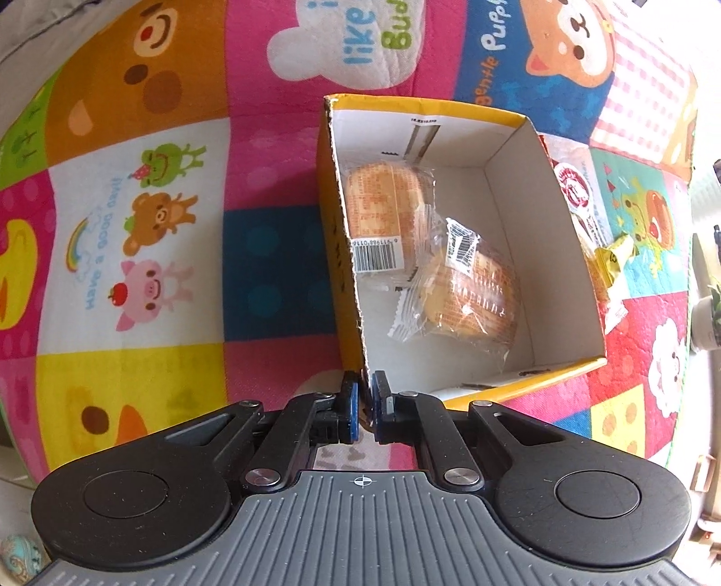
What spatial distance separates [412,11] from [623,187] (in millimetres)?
335

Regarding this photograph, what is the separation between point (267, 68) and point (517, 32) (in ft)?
0.75

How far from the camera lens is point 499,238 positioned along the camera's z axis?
251mm

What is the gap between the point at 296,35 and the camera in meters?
0.20

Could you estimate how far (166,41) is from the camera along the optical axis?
17.9cm

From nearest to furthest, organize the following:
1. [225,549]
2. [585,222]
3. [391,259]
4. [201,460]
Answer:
[225,549] < [201,460] < [391,259] < [585,222]

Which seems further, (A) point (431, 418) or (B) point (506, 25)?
(B) point (506, 25)

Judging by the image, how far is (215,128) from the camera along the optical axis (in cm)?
24.2

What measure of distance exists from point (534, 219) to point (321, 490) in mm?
226

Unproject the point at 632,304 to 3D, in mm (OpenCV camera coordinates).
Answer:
(301, 7, 286)

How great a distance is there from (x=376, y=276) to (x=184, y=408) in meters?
0.16

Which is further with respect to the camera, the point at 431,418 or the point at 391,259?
the point at 391,259

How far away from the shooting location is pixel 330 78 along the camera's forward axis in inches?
9.24

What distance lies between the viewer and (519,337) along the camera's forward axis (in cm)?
23.5

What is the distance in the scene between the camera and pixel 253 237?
9.07 inches

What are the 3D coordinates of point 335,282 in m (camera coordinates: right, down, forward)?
(-0.016, -0.009, 0.199)

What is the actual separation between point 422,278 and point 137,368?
0.666 ft

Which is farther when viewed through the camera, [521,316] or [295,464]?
[521,316]

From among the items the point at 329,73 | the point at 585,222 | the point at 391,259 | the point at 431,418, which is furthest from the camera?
the point at 585,222

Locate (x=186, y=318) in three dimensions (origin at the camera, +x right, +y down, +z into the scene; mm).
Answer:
(-120, 14, 209)

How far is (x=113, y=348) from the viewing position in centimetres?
19.5

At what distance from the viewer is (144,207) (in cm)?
22.6

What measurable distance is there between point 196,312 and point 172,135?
16.0cm
